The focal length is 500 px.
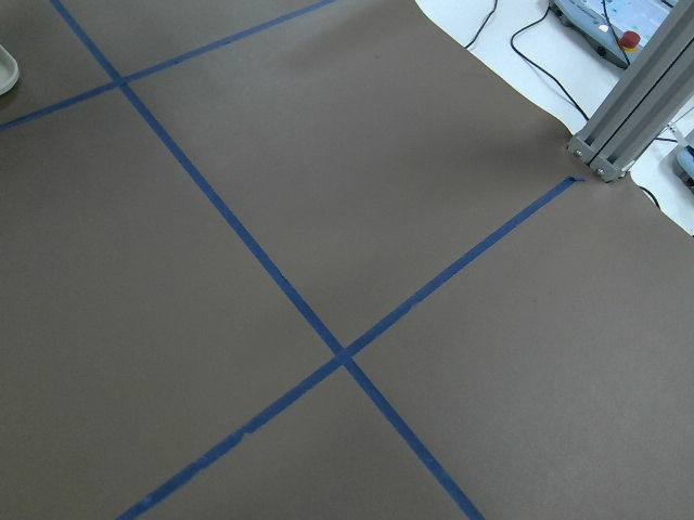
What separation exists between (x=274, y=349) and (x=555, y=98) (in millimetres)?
644

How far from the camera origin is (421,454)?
0.406 m

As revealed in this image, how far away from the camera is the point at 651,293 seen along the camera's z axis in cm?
51.2

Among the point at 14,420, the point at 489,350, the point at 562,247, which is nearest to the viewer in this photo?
the point at 14,420

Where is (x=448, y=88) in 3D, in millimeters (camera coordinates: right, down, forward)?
(125, -212, 625)

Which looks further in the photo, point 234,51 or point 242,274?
point 234,51

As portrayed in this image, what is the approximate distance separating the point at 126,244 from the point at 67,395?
14.2cm

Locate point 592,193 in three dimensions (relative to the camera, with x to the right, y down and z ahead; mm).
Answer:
(277, -74, 568)

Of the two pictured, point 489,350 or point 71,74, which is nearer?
point 489,350

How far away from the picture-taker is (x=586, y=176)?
0.578 metres

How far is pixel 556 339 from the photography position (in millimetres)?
473

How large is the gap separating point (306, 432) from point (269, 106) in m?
0.361

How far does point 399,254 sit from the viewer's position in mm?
497

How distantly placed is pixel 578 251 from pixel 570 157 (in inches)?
5.11

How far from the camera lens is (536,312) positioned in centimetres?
48.4

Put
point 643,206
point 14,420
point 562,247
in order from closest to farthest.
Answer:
point 14,420, point 562,247, point 643,206

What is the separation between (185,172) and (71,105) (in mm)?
154

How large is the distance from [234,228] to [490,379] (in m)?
0.277

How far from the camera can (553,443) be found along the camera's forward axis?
0.424 m

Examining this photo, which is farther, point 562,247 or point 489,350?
point 562,247

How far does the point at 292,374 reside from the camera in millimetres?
425

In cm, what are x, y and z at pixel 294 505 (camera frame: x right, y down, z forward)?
(-4.1, 18.6, 37.7)

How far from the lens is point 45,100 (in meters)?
0.536
